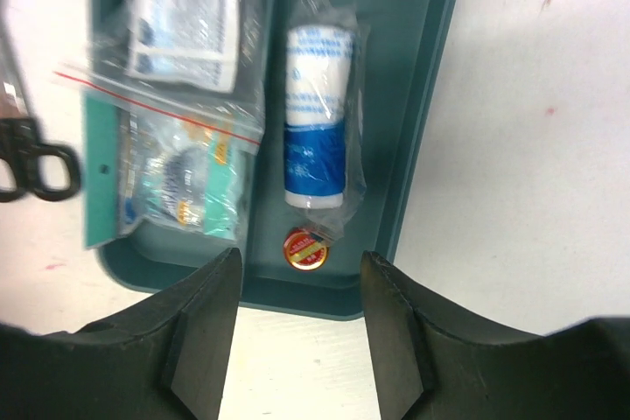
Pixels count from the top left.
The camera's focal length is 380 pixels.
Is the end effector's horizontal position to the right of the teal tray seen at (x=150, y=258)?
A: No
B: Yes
B
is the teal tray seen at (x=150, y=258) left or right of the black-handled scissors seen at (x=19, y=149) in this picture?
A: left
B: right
B
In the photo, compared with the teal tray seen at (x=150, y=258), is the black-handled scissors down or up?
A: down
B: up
B
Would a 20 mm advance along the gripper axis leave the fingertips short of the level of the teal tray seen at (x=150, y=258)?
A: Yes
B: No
A
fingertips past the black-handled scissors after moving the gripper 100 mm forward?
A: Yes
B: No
A
